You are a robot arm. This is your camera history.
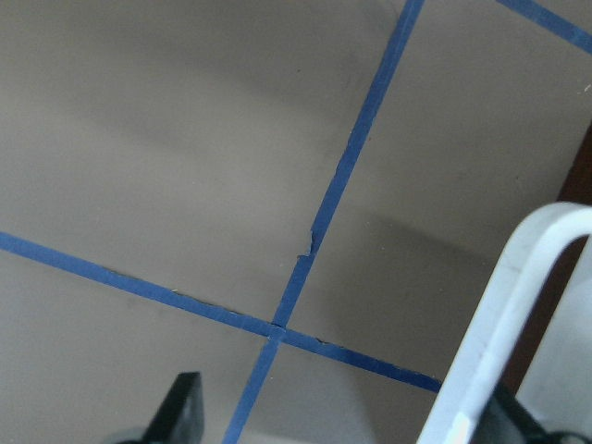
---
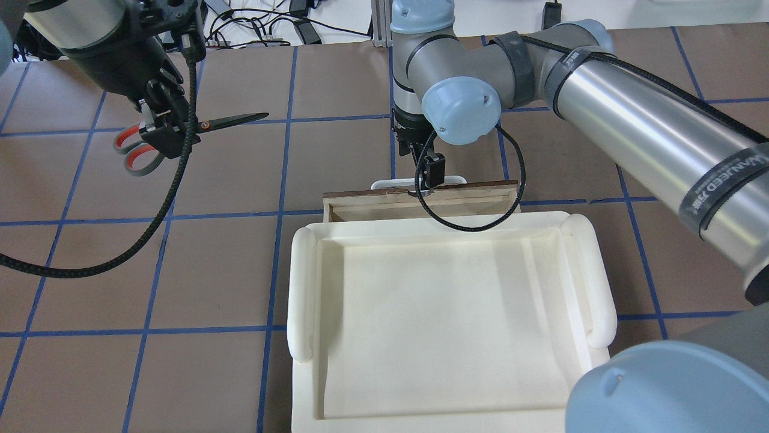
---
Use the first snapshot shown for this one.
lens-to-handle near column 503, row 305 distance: 0.142 m
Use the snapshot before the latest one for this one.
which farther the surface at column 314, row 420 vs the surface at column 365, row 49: The surface at column 314, row 420
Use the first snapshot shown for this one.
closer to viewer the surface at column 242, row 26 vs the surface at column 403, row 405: The surface at column 242, row 26
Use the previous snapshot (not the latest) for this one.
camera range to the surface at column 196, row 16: 0.236 m
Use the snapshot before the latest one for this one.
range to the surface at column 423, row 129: 0.264 m
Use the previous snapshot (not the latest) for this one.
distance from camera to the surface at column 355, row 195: 0.267 m
